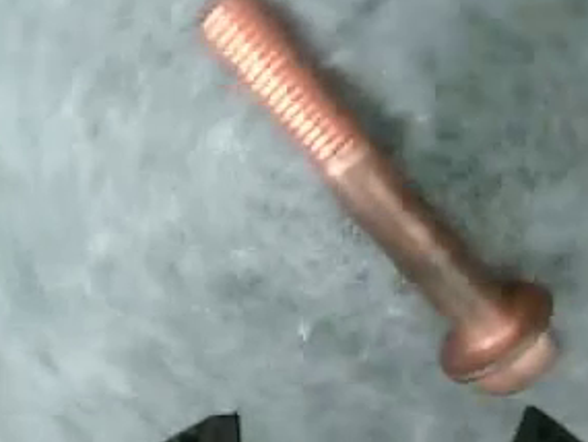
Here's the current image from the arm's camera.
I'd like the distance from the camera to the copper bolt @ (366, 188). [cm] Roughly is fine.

14

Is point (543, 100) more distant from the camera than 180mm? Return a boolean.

false

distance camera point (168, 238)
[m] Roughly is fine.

0.16

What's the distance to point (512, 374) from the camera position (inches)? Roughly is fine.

6

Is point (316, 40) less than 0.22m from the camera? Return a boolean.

true

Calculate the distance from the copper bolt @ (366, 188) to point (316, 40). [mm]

23

